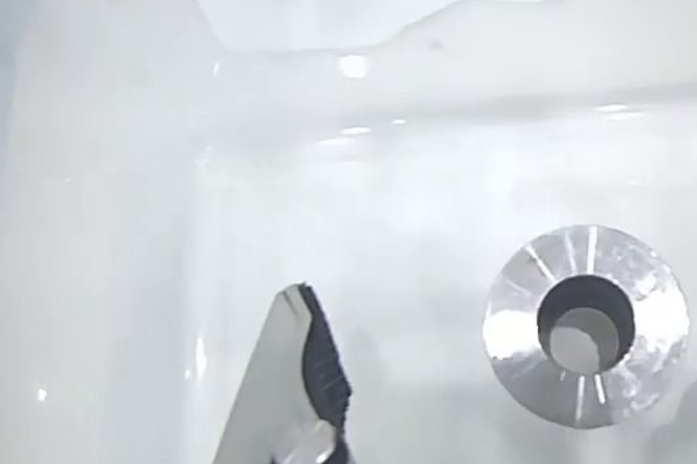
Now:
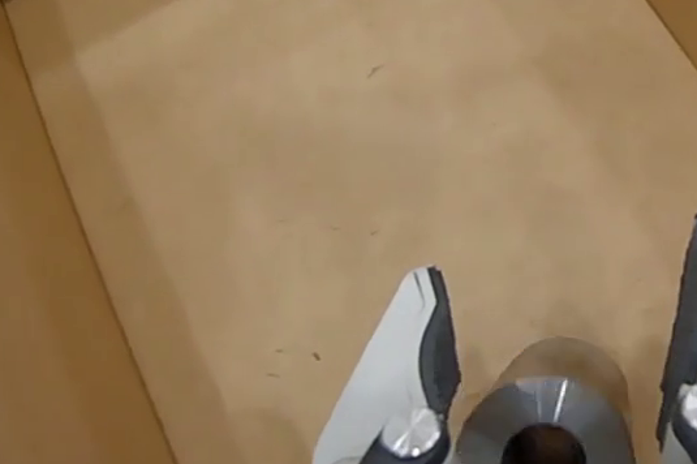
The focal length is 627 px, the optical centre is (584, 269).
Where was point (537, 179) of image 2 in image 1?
out of view
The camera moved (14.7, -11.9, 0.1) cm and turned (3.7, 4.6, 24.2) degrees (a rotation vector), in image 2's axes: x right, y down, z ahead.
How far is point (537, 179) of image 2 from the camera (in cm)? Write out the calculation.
Match in image 1: out of view, so can't triangulate
Depth: about 19.7 cm
